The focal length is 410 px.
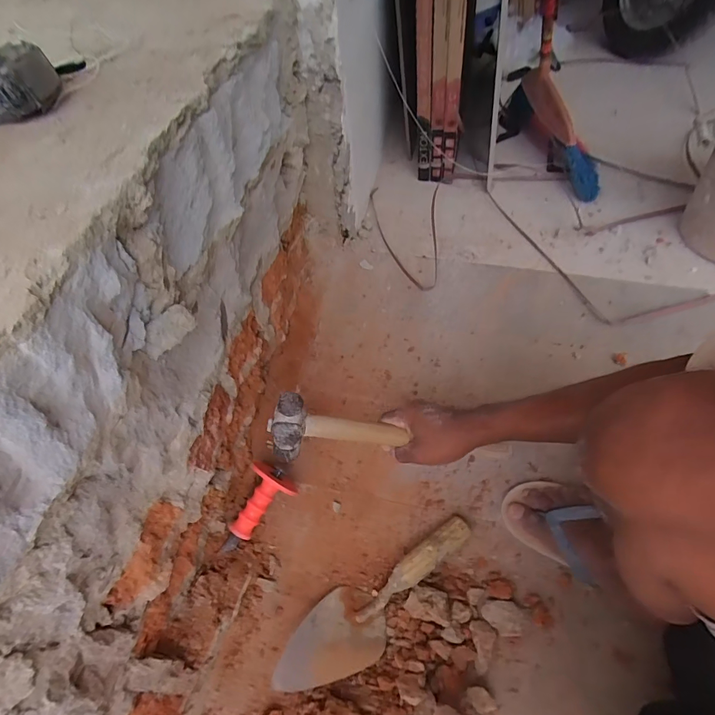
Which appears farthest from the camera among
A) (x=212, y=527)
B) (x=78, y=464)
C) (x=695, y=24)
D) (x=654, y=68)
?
(x=654, y=68)

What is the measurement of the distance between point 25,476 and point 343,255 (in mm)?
634

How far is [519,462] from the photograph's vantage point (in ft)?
2.009

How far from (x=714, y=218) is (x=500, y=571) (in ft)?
2.319

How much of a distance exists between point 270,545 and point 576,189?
895 millimetres

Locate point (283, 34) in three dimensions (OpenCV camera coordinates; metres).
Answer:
(-0.091, -0.399, 0.503)

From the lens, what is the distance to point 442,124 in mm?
832

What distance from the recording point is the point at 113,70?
38.9 centimetres

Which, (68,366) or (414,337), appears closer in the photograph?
(68,366)

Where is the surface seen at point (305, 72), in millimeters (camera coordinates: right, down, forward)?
(-72, -394, 561)

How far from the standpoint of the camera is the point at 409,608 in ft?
1.701

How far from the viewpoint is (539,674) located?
1.644ft

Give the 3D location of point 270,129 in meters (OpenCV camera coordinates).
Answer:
(-0.109, -0.283, 0.505)

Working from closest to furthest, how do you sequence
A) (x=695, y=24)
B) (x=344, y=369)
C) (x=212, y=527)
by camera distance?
(x=212, y=527)
(x=344, y=369)
(x=695, y=24)

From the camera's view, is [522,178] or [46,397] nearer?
[46,397]

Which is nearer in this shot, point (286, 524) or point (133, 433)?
point (133, 433)

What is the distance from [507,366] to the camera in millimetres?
688

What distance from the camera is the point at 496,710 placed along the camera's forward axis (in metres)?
0.486

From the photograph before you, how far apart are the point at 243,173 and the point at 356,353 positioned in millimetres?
344

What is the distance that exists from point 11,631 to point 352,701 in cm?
37.0

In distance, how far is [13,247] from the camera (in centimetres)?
25.7

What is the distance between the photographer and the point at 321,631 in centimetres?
50.8

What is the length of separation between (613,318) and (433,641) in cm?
58.7
